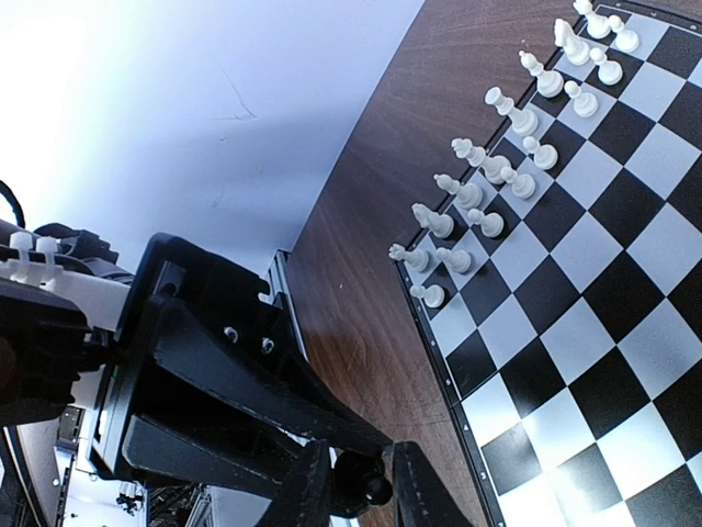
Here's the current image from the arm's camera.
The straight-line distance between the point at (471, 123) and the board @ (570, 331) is 20.9 cm.
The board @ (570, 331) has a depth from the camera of 16.1 cm.
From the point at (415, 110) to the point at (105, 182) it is 50.6 cm.
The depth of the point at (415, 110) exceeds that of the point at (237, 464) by 30.2 cm.
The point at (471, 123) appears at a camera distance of 30.2 cm.
